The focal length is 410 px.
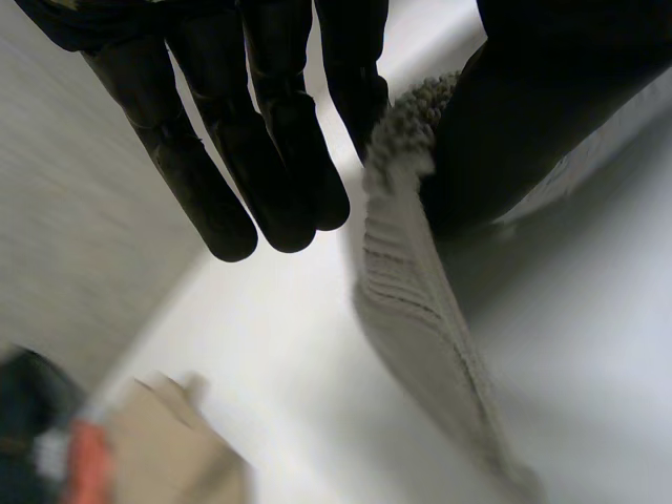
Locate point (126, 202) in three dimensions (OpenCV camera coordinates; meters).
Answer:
(-0.297, -0.076, 0.580)

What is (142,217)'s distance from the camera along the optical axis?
1.946 feet

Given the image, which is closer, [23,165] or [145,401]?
[145,401]

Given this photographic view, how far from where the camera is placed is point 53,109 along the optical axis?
20.45 inches

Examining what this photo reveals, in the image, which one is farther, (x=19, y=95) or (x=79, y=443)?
(x=19, y=95)

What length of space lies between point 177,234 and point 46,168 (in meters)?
0.184

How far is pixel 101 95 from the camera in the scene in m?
0.550

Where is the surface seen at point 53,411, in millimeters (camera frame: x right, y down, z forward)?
(-259, 142, 372)

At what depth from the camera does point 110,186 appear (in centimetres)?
56.6

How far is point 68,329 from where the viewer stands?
0.547 meters

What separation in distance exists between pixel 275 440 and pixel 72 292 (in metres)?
0.421

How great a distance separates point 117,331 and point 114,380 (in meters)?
0.069

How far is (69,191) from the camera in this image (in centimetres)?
53.7

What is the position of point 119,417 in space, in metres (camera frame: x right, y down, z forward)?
(-0.180, 0.134, 0.338)

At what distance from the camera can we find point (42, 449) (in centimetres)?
32.2

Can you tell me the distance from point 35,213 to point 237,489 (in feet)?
1.510

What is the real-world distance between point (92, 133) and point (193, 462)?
18.79 inches

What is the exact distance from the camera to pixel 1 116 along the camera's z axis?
49.1 cm

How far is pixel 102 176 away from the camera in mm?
559

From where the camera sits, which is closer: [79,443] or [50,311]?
[79,443]

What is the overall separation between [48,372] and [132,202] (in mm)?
261
